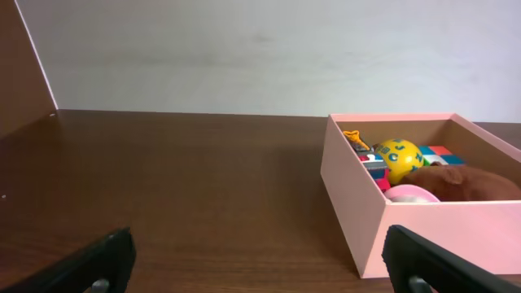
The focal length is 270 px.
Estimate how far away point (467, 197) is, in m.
0.276
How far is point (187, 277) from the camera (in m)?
0.269
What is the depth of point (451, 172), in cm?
30.1
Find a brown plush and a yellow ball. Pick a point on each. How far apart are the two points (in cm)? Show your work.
Brown plush: at (458, 183), depth ≈ 28.9 cm
Yellow ball: at (400, 154), depth ≈ 35.4 cm
Offset across the image ≈ 4.3 cm
Depth offset = 35.4 − 28.9 = 6.5 cm
Total distance = √(offset across the image² + depth offset²) = √(4.3² + 6.5²) = 7.8 cm
